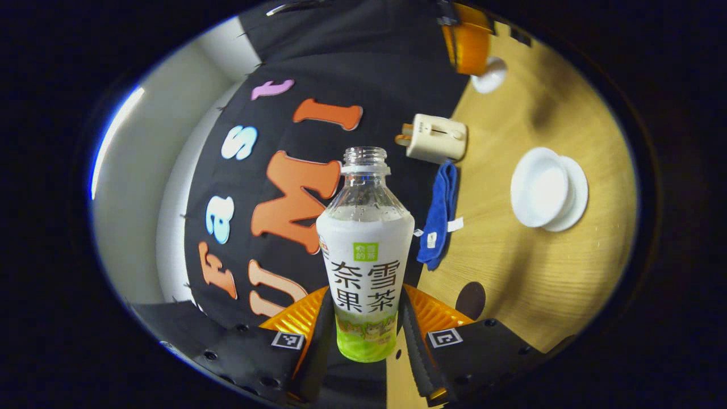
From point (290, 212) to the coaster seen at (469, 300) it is 578 millimeters.
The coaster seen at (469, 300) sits 233 millimeters from the camera.
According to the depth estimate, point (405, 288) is 118 millimeters from the camera.
